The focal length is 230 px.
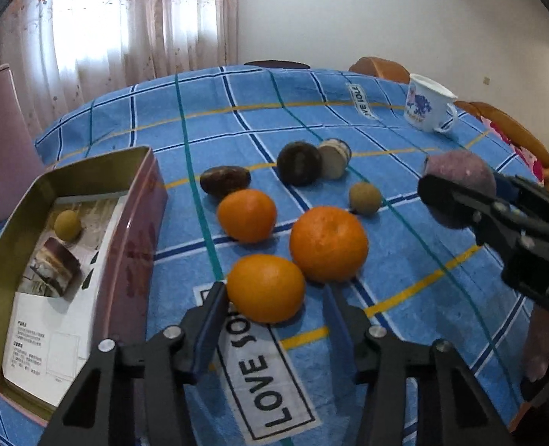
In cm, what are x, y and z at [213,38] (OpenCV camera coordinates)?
(-51.7, -157.8, 146.4)

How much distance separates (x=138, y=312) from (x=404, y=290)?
0.16 meters

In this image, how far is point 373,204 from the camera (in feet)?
0.56

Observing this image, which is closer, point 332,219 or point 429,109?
point 332,219

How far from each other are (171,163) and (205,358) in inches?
8.11

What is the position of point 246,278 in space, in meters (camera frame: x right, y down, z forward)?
(-0.013, 0.026, 0.105)

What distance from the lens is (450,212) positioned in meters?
0.09

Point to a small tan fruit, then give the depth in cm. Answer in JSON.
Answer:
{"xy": [365, 196], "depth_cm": 17.1}

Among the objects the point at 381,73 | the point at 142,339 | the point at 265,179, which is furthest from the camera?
the point at 381,73

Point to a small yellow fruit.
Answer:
(68, 225)

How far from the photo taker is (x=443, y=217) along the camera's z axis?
0.341ft

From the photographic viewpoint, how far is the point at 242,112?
12.35 inches

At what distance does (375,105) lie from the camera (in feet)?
1.23

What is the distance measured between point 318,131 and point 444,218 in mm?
219

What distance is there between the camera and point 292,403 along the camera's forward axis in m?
0.09

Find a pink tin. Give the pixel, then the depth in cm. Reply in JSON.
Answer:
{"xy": [130, 234], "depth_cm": 11.3}

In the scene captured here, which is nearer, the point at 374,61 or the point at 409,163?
the point at 409,163

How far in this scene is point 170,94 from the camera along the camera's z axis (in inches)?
11.68

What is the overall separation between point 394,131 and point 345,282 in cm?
30.2

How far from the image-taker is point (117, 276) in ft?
0.30
